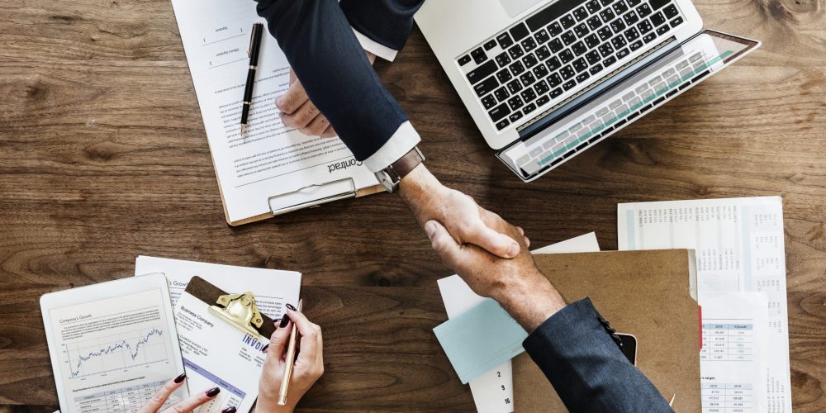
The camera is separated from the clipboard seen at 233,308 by 108.6 cm.
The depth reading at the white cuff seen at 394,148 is 94.4 cm.
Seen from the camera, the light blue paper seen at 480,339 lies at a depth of 108.2 cm.
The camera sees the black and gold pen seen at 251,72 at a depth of 107.2 cm.
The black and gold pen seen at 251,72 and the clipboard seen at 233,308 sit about 30.1 cm from each other.
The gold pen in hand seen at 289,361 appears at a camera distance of 104.7 cm.
